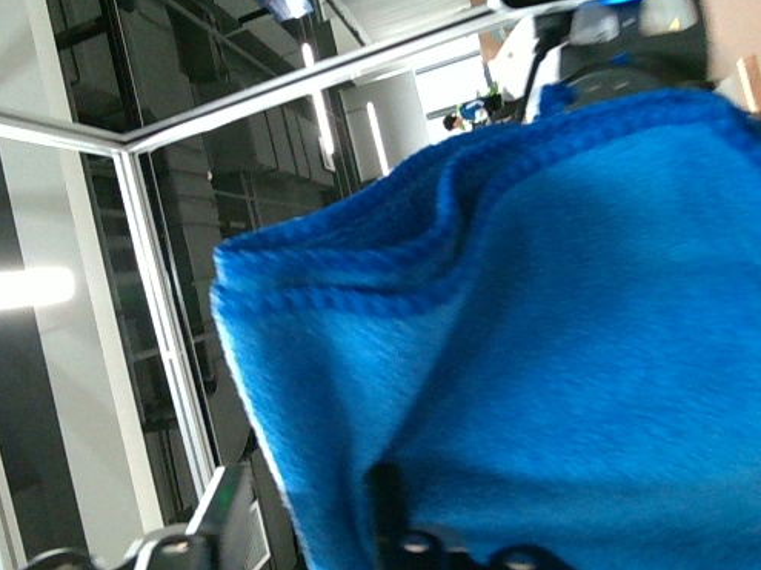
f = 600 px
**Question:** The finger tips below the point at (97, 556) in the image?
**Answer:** No.

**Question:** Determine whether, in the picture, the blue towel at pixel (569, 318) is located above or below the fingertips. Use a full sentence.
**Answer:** The blue towel at pixel (569, 318) appears above the fingertips in the picture.

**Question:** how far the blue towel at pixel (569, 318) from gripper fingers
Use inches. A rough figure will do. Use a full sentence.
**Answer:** The separation between the fingertips and the blue towel at pixel (569, 318) measures 3 inches.

